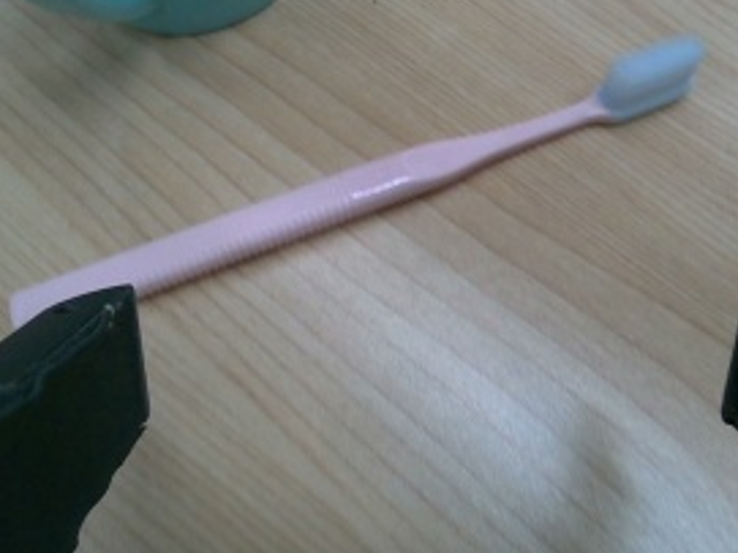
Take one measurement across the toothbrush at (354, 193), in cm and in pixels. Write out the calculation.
True size ≈ 18.8 cm
Edges: (15, 326), (700, 59)
Apparent size = √((700 − 15)² + (326 − 59)²) = 735 px
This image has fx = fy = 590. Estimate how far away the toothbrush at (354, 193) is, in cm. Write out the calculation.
Distance from the camera = focal length × true size / apparent size = 590 × 18.8 / 735 = 15.1 cm
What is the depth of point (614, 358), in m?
0.136
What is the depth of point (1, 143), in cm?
16.9
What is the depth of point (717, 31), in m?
0.177
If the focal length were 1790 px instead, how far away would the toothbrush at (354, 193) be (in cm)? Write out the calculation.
Distance from the camera = focal length × true size / apparent size = 1790 × 18.8 / 735 = 45.8 cm
